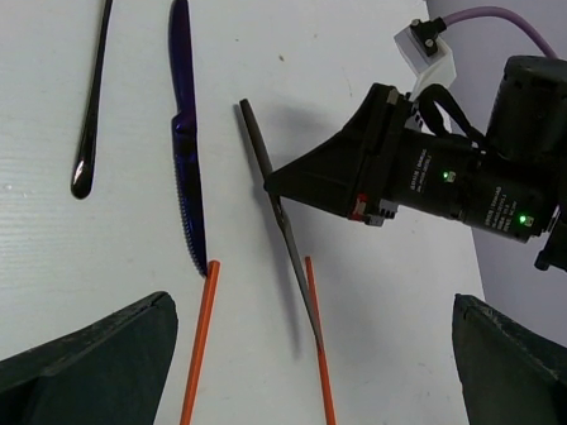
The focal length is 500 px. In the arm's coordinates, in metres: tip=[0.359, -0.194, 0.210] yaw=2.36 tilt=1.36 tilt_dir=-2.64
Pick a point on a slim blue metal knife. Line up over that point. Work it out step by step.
Slim blue metal knife: pixel (185, 127)
Where the gripper would land: (28, 353)
Error right in the picture ≈ 0.072 m
Error up in the picture ≈ 0.172 m
Picture right, in the arm's axes = (cos(yaw), sin(yaw)) = (cos(2.36), sin(2.36)) = (-0.710, 0.704)
Picture up, in the arm's axes = (-sin(yaw), cos(yaw)) = (-0.704, -0.710)
Move = error right × picture right + error up × picture up = 0.072 × (-0.710, 0.704) + 0.172 × (-0.704, -0.710) = (-0.172, -0.071) m
Target = tip + move = (0.359, -0.194) + (-0.172, -0.071) = (0.187, -0.265) m
Length of the move = √((-0.172)² + (-0.071)²) = 0.186 m
Lined up to begin with (within 0.02 m)? 0.186 ≥ 0.02, so no
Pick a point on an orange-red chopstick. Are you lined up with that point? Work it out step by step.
Orange-red chopstick: pixel (214, 266)
Where the gripper would land: (28, 353)
Error right in the picture ≈ 0.113 m
Error up in the picture ≈ 0.075 m
Picture right, in the arm's axes = (cos(yaw), sin(yaw)) = (cos(2.36), sin(2.36)) = (-0.710, 0.704)
Picture up, in the arm's axes = (-sin(yaw), cos(yaw)) = (-0.704, -0.710)
Move = error right × picture right + error up × picture up = 0.113 × (-0.710, 0.704) + 0.075 × (-0.704, -0.710) = (-0.133, 0.026) m
Target = tip + move = (0.359, -0.194) + (-0.133, 0.026) = (0.226, -0.168) m
Length of the move = √((-0.133)² + 0.026²) = 0.136 m
Lined up (within 0.02 m)? 0.136 ≥ 0.02, so no
